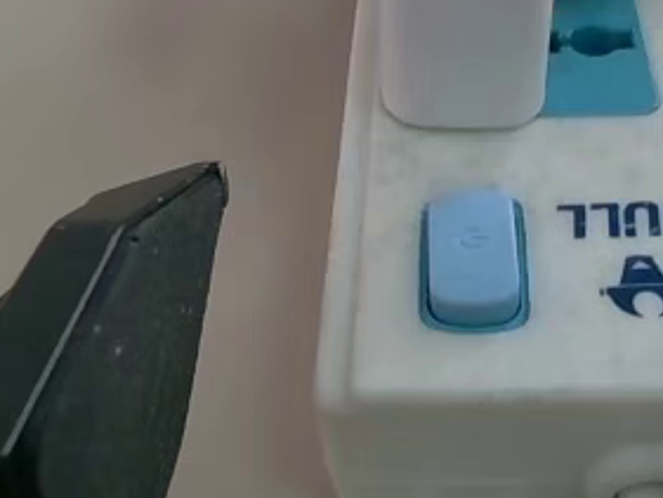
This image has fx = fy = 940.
Not the length, the width: how wide is the blue switch? -> 13 mm
Give me a length estimate for the blue switch. -> 18 mm
distance from camera to the blue switch? -> 110 mm
